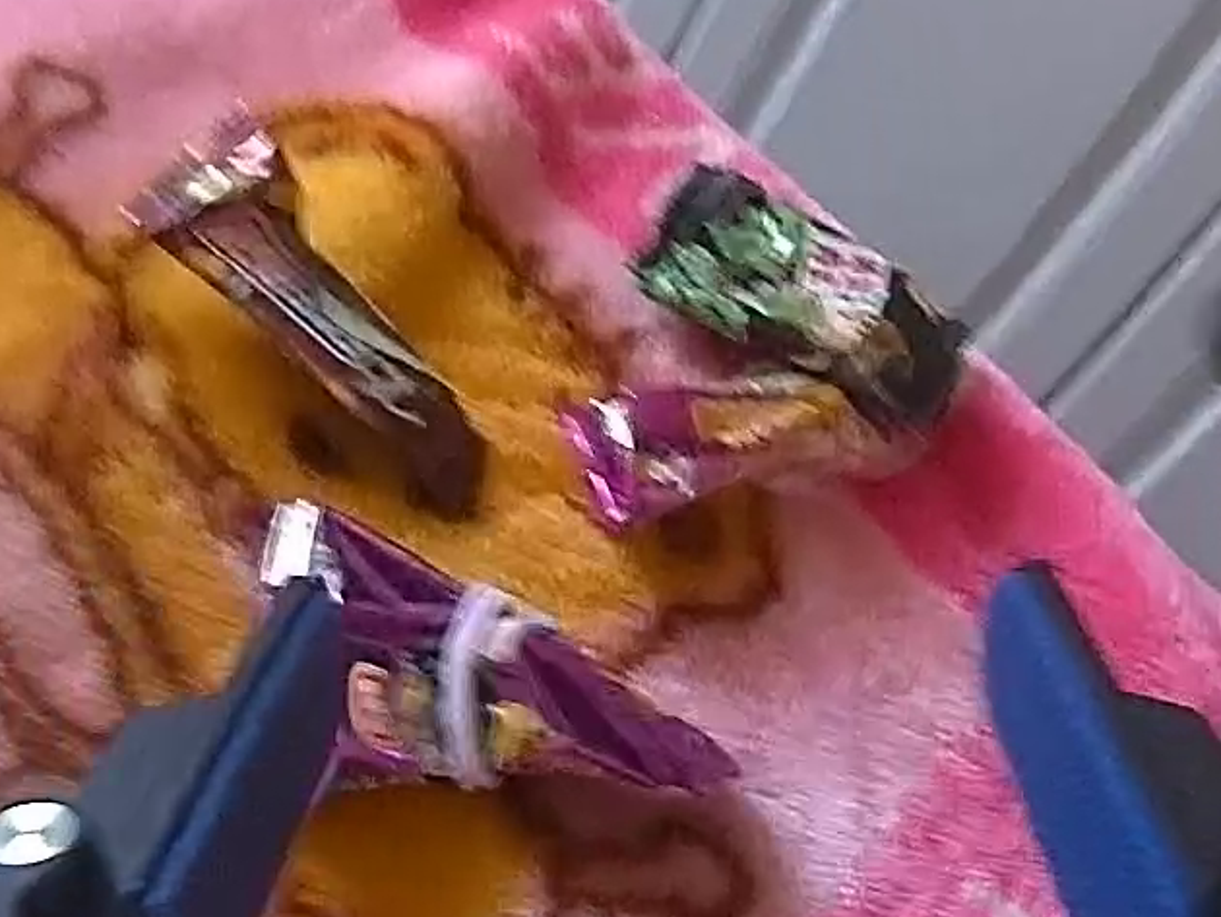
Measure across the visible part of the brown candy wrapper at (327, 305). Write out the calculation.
Real size ≈ 8.5 cm
Endpoints: (181, 159), (484, 462)
Size in pixels = √((484 - 181)² + (462 - 159)²) = 429 px
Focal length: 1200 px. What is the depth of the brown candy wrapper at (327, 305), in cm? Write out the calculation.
Distance = focal length · real size / size in pixels = 1200 · 8.5 / 429 = 23.8 cm
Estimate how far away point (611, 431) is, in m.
0.23
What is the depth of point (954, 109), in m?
0.82
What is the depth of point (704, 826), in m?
0.20
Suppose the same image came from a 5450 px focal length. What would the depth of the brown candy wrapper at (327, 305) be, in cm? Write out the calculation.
Distance = focal length · real size / size in pixels = 5450 · 8.5 / 429 = 108.0 cm
